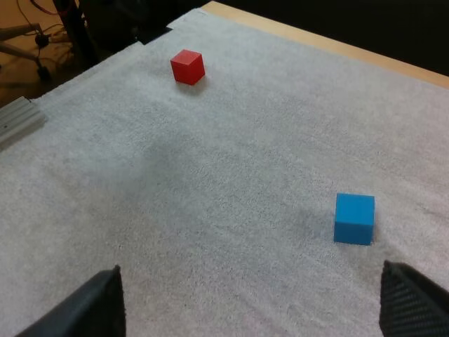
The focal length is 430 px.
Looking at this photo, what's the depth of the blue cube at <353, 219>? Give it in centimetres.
45.8

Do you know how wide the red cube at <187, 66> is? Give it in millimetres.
53

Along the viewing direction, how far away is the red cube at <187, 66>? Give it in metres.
0.701

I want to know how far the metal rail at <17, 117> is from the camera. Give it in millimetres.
693

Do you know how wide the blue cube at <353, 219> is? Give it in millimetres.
41

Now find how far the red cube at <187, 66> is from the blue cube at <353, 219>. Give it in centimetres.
38.8

